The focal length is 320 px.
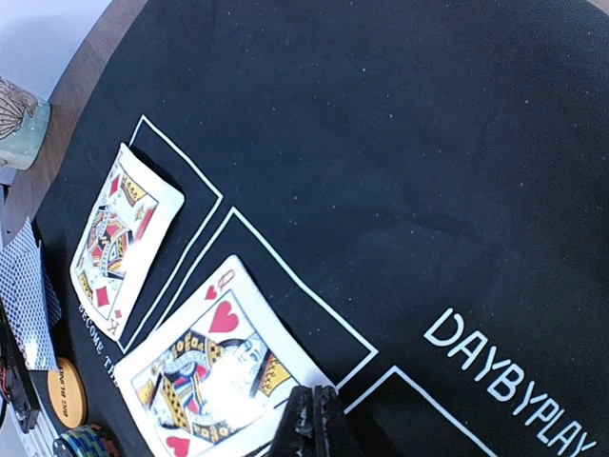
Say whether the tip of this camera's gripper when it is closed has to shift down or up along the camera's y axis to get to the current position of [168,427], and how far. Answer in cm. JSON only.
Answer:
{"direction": "down", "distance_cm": 3.3}

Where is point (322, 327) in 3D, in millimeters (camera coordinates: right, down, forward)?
(4, 31, 96)

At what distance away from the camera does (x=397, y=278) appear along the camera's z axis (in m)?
0.089

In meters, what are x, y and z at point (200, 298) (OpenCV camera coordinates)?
(-0.041, 0.027, 0.116)

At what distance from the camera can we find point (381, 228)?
92mm

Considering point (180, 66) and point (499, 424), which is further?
point (180, 66)

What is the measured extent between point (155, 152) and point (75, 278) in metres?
0.088

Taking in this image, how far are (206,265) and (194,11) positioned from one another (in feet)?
0.428

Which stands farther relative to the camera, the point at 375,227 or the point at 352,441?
the point at 375,227

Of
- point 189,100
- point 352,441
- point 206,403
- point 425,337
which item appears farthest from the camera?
point 189,100

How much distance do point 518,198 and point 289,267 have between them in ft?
0.237

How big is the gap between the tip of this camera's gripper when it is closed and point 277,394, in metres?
0.013

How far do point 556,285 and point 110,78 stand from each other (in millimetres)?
238

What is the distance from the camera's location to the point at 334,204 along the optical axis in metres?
0.099

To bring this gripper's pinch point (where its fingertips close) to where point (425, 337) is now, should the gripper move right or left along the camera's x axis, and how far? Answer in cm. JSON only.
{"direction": "right", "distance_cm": 3.1}

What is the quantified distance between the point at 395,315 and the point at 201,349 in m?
0.073

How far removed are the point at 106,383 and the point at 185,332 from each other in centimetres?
7.8

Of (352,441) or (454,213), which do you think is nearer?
(352,441)

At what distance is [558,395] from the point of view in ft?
0.213

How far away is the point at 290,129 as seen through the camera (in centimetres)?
10.8

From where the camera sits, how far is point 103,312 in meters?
0.135

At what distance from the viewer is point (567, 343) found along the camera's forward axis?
0.218 feet

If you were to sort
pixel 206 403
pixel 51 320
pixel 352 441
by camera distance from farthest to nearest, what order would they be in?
pixel 51 320 > pixel 206 403 > pixel 352 441

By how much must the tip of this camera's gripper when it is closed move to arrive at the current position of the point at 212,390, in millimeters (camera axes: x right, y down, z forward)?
(-38, 7, 16)

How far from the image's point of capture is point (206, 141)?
12.5 centimetres

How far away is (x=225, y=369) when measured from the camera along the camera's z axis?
10.7 cm

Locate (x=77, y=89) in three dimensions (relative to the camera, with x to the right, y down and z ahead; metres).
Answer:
(-0.199, -0.117, 0.212)
